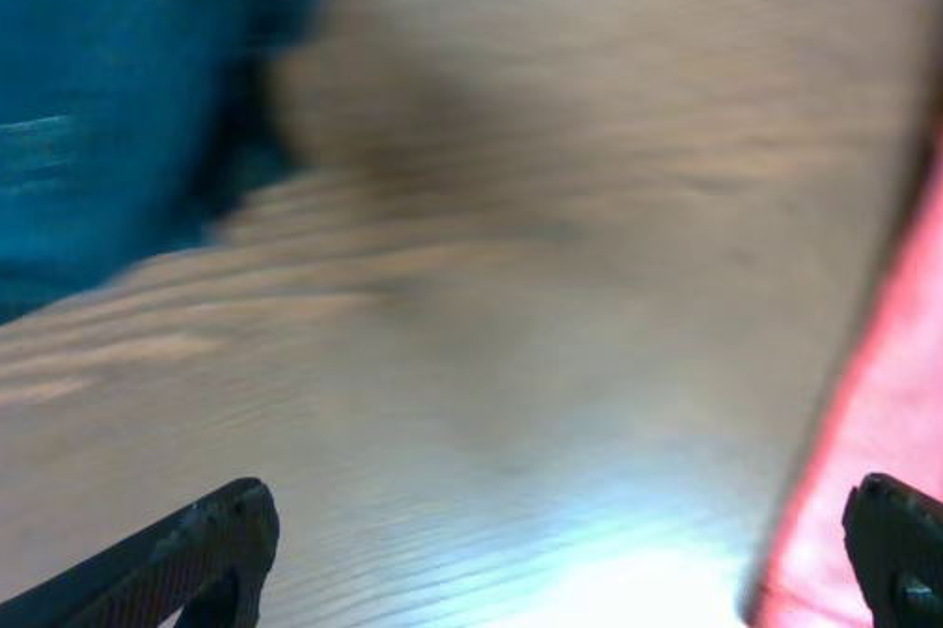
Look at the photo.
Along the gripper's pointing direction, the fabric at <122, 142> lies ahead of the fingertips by 0.132 meters.
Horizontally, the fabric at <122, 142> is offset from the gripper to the left.
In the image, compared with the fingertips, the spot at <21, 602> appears lower.
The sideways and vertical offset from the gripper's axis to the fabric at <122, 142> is 0.148 meters left and 0.029 meters up.
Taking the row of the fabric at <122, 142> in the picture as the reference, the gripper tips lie below it.
